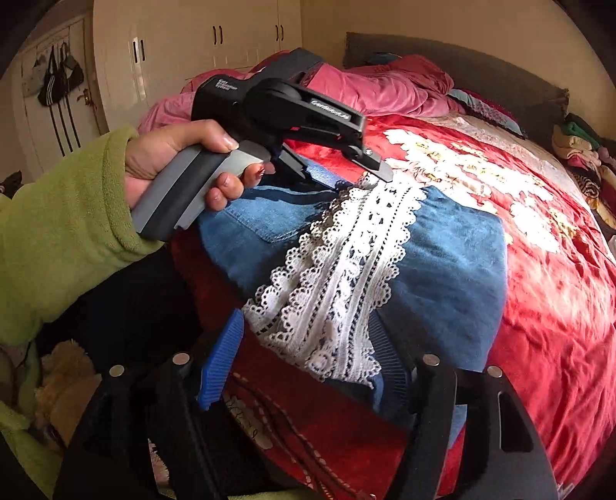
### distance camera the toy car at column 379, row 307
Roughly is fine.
The camera can't see the toy car from here.

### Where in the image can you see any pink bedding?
column 385, row 88

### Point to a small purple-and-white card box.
The camera can't see the small purple-and-white card box from here.

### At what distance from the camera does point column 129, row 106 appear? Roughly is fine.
That's 1.29 m.

